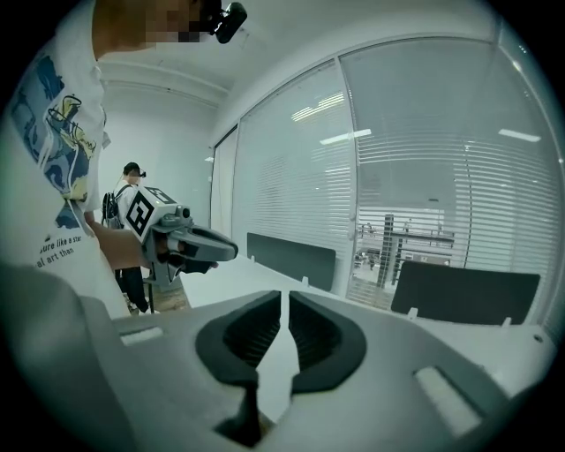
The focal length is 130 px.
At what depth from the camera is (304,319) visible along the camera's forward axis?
0.264 feet

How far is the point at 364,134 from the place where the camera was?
0.545m

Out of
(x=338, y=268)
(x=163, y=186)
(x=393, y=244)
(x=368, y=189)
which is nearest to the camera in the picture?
(x=393, y=244)

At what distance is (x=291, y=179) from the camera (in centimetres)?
86.6

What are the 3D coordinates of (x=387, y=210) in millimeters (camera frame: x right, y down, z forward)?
(458, -65, 505)

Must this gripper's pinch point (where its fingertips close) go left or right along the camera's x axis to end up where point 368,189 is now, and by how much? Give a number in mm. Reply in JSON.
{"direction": "right", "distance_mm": 406}

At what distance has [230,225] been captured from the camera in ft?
4.858

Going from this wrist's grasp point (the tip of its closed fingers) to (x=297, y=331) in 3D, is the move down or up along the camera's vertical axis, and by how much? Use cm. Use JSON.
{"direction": "down", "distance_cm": 2.9}

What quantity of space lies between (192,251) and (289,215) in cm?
75.0

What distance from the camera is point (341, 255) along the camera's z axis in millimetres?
649

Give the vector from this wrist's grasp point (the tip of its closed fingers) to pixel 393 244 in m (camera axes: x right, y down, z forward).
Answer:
(0.485, 0.033, 0.379)

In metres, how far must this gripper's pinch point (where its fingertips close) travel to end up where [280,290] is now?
0.679

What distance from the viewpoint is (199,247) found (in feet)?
0.536

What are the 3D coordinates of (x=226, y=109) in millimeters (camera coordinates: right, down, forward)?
(-979, -1973, 1757)

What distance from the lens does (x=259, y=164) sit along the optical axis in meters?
1.115

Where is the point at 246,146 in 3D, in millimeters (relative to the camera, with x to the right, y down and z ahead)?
(-391, -838, 1267)

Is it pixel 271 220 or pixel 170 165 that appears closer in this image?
pixel 271 220

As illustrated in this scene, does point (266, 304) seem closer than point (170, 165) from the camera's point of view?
Yes

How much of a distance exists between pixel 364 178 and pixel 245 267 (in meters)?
0.977

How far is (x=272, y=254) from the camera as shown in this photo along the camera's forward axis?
969 mm

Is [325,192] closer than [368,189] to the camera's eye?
No

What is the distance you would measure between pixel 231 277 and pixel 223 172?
4.848 feet

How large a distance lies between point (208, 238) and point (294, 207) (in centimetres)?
71.1

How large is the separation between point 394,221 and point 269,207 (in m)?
0.807

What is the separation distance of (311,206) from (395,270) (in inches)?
21.36

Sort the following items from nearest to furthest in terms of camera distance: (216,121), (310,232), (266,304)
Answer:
(266,304), (310,232), (216,121)

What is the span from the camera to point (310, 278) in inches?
29.31
